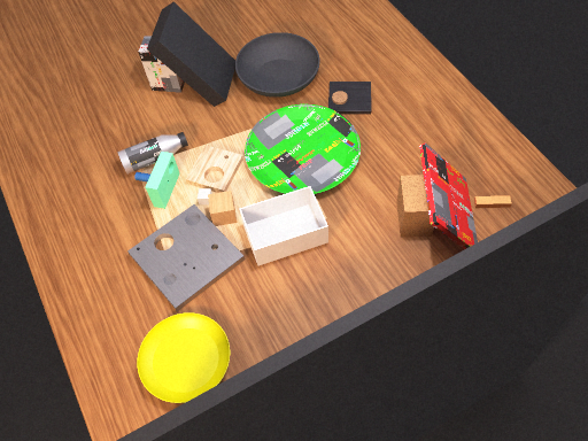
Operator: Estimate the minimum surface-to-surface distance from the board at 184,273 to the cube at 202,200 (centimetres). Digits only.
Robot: 1
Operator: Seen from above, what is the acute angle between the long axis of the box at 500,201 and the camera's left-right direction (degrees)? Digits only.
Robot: 0
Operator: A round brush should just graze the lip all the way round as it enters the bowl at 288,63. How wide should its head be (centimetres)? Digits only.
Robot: 18
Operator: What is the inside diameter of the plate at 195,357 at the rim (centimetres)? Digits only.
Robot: 15
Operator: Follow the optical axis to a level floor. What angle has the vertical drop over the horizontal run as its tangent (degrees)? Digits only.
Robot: 58
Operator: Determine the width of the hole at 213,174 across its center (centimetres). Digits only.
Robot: 4
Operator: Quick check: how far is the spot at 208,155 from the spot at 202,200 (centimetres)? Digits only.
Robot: 11
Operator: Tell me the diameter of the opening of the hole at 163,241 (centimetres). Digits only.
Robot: 4
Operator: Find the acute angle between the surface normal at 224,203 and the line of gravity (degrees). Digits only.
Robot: 0
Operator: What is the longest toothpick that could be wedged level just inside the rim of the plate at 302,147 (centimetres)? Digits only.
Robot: 23
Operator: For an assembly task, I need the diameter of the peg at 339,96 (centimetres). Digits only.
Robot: 3
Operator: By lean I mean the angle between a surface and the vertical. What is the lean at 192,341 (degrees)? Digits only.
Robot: 90
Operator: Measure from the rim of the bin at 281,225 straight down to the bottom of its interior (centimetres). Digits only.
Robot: 6
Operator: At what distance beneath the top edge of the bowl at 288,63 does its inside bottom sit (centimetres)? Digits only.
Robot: 4
